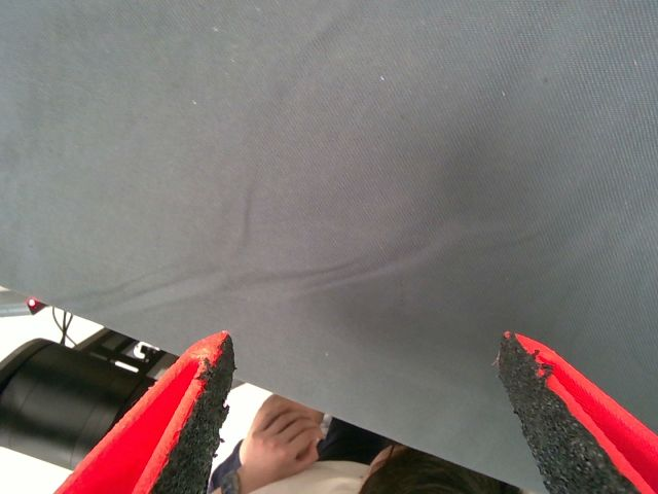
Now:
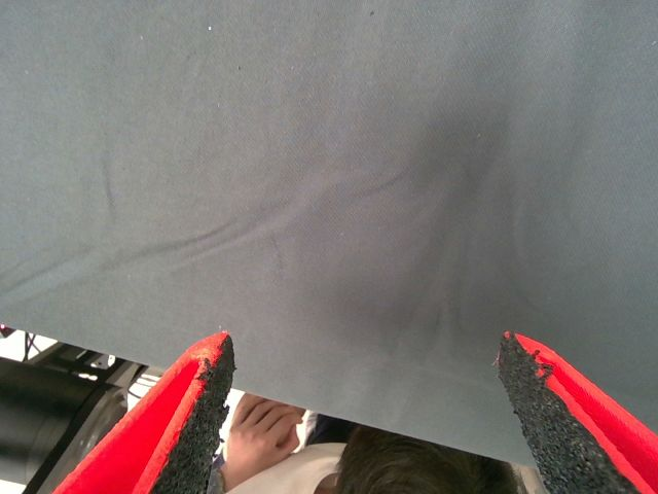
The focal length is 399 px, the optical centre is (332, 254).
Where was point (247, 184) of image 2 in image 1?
[385, 225]
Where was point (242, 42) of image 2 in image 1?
[410, 94]
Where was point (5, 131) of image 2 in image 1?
[161, 154]
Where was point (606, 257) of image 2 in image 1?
out of view
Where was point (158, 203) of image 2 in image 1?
[293, 233]
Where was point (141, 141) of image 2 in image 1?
[290, 175]
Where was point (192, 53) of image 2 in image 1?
[359, 99]
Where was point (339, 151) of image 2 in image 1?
[483, 203]
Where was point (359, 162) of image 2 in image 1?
[500, 215]
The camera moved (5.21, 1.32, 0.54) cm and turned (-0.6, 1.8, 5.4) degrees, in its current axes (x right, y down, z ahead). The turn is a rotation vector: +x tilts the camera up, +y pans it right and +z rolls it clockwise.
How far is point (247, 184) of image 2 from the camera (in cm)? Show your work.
In image 1: (385, 225)
Lens distortion: small
Without the rotation = (385, 225) rotated by (0.6, -1.8, -5.4) degrees = (369, 217)
Disparity in x = 369 - 247 = 122 px
Pixels from centre = 369 - 332 = 37 px
Depth = (focal length · move right - pixels from centre · move ahead) / disparity = (399 · 5.21 - 37 · 0.54) / 122 = (2078.79 - 19.98) / 122 = 2058.81 / 122 = 16.9 cm
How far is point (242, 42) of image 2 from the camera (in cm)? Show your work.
In image 1: (410, 94)
Lens distortion: small
Without the rotation = (410, 94) rotated by (0.6, -1.8, -5.4) degrees = (382, 84)
Disparity in x = 382 - 242 = 140 px
Pixels from centre = 382 - 332 = 50 px
Depth = (focal length · move right - pixels from centre · move ahead) / disparity = (399 · 5.21 - 50 · 0.54) / 140 = (2078.79 - 27) / 140 = 2051.79 / 140 = 14.7 cm
